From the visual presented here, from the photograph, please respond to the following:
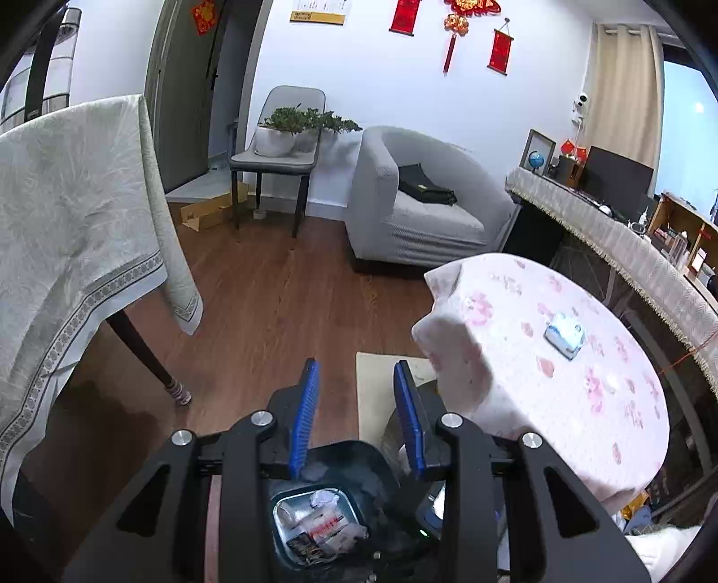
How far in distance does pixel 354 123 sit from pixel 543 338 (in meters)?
1.395

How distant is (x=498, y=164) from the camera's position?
1504 mm

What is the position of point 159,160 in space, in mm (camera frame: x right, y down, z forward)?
(-1528, -1056, 1540)

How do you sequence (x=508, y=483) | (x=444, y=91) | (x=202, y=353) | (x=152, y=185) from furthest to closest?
(x=444, y=91) > (x=202, y=353) > (x=152, y=185) > (x=508, y=483)

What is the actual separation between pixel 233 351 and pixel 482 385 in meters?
0.764

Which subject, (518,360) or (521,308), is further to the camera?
(521,308)

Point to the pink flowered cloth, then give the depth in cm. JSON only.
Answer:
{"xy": [561, 359], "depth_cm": 26.6}

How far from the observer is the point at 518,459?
6.0 centimetres

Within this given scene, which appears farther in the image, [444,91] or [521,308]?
[444,91]

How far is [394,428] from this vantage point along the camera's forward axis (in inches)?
22.51

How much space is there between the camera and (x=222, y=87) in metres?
1.900

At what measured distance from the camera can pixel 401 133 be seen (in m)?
1.325

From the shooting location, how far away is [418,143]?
4.491 feet

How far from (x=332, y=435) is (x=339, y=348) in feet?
1.040

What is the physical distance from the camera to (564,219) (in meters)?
1.081

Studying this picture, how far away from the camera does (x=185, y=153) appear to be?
6.012ft

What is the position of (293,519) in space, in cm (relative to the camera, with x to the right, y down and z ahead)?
(-13.9, 49.4, 45.0)

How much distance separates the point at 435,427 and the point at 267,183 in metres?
1.804

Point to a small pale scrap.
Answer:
[611, 382]
